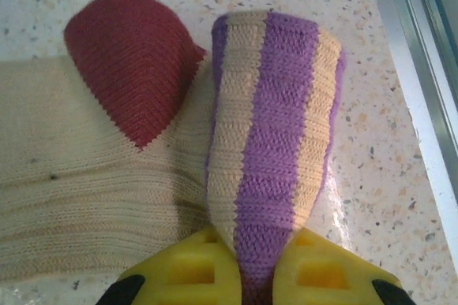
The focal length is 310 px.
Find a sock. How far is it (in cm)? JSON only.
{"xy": [278, 65], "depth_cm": 7.3}
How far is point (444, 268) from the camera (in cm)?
12.1
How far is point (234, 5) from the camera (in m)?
0.132
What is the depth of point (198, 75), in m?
0.111
